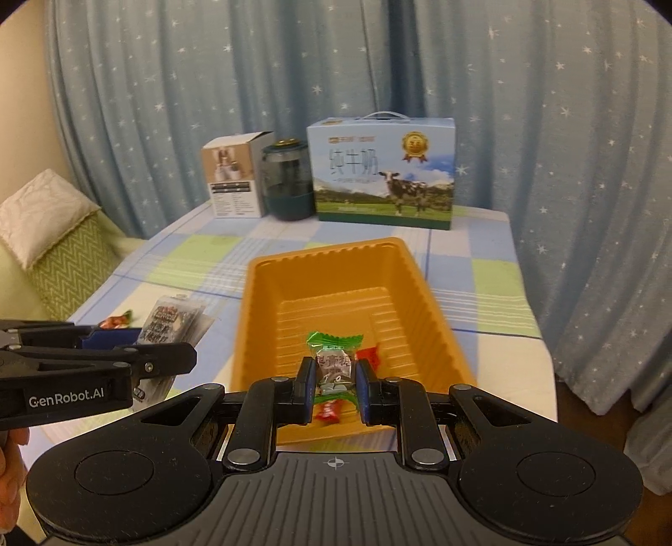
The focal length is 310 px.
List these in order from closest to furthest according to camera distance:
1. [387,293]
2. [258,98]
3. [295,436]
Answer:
[295,436] → [387,293] → [258,98]

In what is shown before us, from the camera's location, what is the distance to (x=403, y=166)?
0.53 m

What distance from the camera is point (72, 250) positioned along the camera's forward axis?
0.92 metres

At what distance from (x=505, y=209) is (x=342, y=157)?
0.42 m

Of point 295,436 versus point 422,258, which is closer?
point 295,436

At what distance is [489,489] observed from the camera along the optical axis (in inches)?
1.74

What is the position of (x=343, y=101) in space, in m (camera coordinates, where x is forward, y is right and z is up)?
(0.616, 0.021, 0.427)

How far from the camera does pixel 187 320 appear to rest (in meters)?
0.18

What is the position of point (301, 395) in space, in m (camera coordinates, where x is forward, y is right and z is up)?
(0.096, -0.010, -0.033)

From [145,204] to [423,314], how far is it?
1.27m

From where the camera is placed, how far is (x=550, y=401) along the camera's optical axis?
0.904ft

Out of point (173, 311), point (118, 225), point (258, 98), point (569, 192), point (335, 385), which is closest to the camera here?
point (335, 385)

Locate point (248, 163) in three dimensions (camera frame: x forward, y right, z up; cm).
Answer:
(62.3, -18.3, 27.6)

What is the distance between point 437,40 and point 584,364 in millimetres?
1166

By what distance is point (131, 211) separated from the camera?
122.1 cm

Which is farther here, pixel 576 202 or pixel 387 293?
pixel 576 202

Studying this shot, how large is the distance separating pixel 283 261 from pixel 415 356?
214 mm

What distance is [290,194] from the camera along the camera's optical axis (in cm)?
63.8

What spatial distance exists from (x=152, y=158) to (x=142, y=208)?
24.1 centimetres

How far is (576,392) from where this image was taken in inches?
37.54

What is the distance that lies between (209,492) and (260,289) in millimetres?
371

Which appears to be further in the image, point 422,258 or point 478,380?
point 422,258

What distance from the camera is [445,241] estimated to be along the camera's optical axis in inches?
21.60
